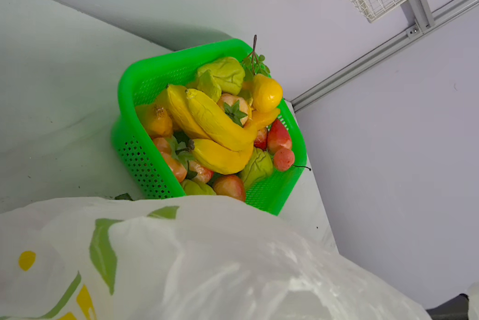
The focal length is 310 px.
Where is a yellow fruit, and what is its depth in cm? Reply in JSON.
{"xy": [267, 88], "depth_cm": 56.1}
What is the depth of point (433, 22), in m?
0.750
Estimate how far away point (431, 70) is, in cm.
77.1
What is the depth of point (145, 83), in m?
0.383
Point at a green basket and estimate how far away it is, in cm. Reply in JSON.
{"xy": [147, 76], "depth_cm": 37.9}
